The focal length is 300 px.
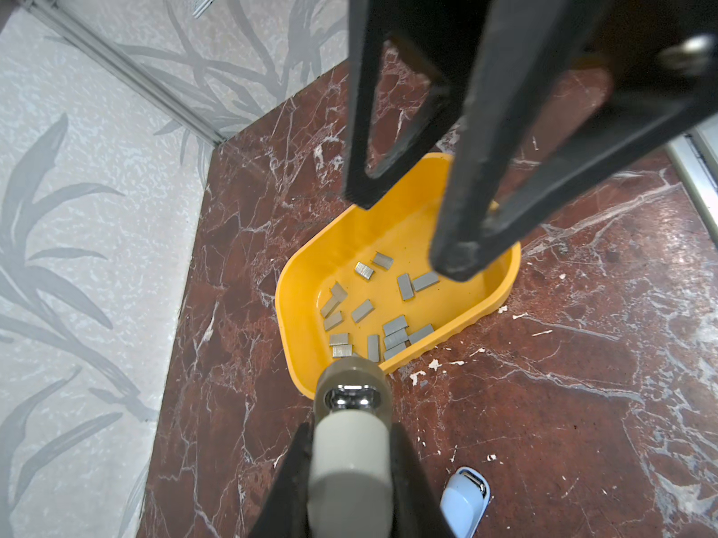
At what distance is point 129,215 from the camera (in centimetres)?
57.7

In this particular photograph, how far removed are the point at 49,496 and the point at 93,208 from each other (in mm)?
414

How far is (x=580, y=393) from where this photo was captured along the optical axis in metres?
0.237

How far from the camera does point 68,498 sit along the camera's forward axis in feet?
1.401

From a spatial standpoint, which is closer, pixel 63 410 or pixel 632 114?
pixel 632 114

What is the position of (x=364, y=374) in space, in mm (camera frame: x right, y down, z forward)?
(2, 33, 100)

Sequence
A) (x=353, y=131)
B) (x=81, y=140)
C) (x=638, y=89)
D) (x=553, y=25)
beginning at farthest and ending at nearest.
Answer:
(x=81, y=140), (x=353, y=131), (x=638, y=89), (x=553, y=25)

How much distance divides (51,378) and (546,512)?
0.630m

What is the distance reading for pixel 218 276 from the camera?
0.547m

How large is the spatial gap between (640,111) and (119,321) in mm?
678

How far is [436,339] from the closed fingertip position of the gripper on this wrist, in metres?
0.163

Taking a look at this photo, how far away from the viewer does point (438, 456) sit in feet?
0.898

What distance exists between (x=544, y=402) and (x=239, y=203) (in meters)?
0.560

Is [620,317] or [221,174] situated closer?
[620,317]

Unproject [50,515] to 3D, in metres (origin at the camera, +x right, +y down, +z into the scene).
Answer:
(-0.423, 0.317, 0.409)

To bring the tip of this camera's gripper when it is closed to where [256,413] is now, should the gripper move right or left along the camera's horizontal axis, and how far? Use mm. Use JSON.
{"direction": "left", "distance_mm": 135}

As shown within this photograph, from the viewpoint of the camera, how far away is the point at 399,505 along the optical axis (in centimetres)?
6.4

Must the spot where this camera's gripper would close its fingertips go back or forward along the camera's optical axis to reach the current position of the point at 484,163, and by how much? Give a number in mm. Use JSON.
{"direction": "back", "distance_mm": 29}

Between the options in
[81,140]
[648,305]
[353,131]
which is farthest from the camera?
[81,140]

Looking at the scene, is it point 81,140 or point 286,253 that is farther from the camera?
point 81,140

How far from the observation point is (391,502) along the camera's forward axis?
72mm

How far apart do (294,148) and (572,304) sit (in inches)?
18.81

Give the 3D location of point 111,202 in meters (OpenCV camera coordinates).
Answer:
(-0.463, -0.117, 0.558)

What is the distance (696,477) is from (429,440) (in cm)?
17.4

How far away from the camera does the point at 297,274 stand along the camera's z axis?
377mm

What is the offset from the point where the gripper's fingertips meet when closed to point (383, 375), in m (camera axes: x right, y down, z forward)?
(0.010, -0.016, 0.009)

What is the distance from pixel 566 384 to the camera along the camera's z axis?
0.243 m
